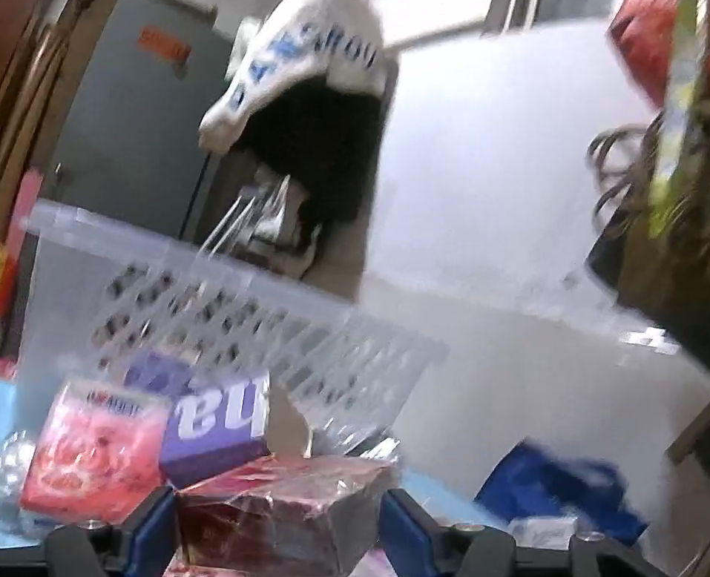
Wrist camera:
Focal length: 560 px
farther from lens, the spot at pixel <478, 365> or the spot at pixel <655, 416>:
the spot at pixel <478, 365>
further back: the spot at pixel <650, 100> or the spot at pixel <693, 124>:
the spot at pixel <650, 100>
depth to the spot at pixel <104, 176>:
245.3 cm
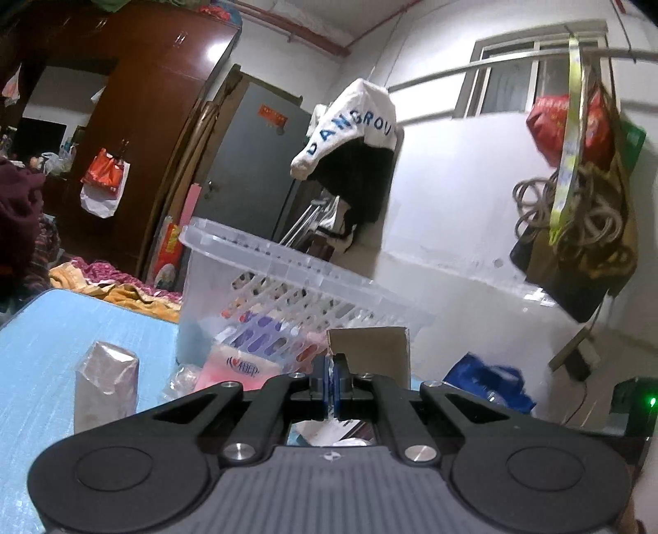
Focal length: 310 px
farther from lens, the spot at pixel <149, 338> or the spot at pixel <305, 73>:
the spot at pixel <305, 73>
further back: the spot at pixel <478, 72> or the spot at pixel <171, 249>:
the spot at pixel <171, 249>
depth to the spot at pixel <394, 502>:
4.4 cm
